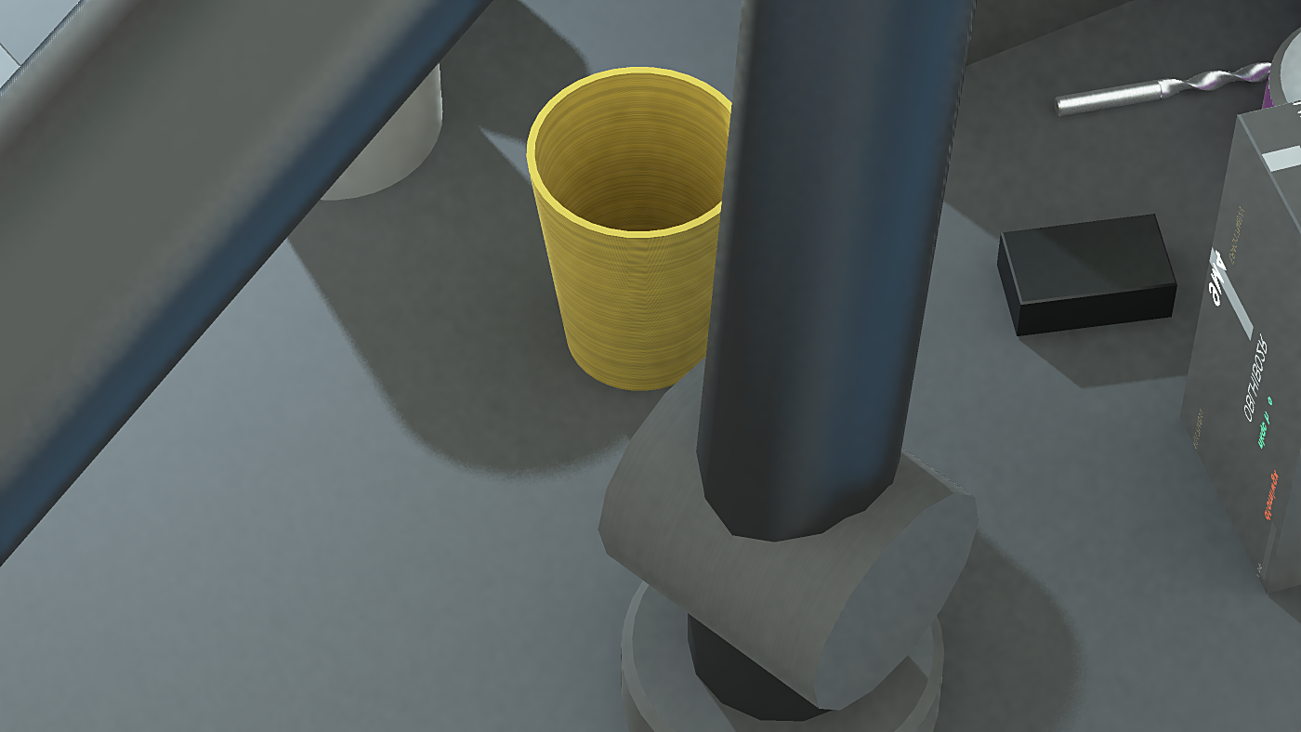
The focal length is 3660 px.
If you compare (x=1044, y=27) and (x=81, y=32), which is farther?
(x=1044, y=27)

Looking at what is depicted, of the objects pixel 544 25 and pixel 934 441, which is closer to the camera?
pixel 934 441

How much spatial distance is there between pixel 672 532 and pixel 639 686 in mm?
93

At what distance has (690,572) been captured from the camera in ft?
3.979

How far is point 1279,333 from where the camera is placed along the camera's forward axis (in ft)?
4.161

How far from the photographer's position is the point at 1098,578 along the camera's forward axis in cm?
135.2

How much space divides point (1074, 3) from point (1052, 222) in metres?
0.109

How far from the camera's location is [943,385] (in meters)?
1.406

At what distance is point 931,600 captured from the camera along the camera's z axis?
1244 millimetres

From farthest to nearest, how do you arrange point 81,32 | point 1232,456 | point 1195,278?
point 1195,278
point 1232,456
point 81,32

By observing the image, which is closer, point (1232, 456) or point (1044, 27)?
point (1232, 456)

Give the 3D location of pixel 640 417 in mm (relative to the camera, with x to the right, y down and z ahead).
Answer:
(-4, 20, 1397)

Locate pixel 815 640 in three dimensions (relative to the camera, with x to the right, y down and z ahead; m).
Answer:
(0.053, 0.089, 1.186)

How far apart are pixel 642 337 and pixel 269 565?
0.163 m

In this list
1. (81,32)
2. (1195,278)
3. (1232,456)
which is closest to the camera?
(81,32)

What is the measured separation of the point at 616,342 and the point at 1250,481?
0.241 metres

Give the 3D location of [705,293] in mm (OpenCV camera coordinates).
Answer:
(21, -27, 1362)

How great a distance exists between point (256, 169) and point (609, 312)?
0.594m

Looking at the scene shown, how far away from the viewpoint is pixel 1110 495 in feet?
4.510

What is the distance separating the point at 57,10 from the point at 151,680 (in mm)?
337

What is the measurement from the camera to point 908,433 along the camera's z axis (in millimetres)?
1392

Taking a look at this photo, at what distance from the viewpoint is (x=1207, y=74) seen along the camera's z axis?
58.84 inches

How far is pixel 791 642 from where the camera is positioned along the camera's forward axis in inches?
47.04
